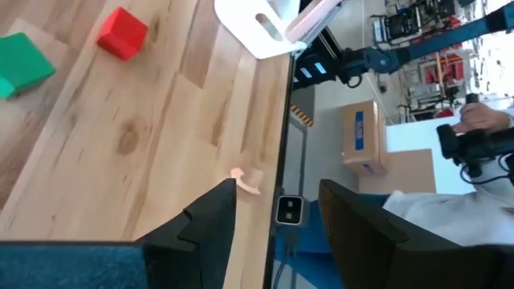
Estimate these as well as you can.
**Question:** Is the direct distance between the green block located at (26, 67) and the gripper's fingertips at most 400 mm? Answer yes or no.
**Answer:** Yes.

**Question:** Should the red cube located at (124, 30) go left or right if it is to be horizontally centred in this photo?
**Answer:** Right.

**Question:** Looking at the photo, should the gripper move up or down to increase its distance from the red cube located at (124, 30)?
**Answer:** Down.

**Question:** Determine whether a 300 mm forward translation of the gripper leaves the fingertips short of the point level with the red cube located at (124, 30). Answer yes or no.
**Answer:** No.

